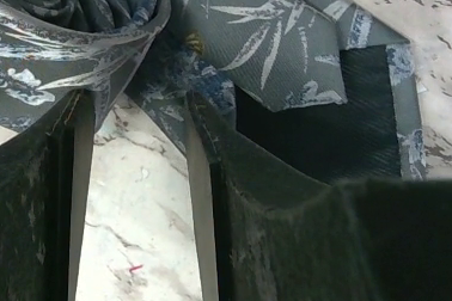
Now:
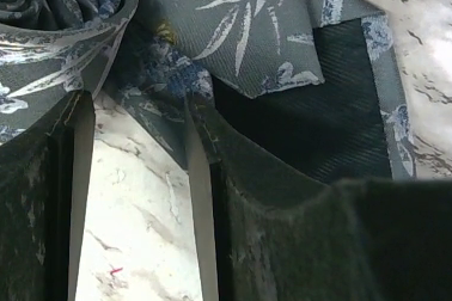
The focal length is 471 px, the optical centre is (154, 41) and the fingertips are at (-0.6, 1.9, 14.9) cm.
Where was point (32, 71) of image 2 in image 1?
[66, 68]
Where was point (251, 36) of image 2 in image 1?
[280, 53]
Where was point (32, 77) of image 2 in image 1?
[65, 74]
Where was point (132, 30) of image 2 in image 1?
[160, 37]
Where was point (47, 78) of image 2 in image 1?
[78, 77]
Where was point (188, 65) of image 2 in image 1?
[213, 74]
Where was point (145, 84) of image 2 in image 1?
[168, 89]
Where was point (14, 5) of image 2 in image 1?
[51, 3]
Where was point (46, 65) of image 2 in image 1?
[79, 64]
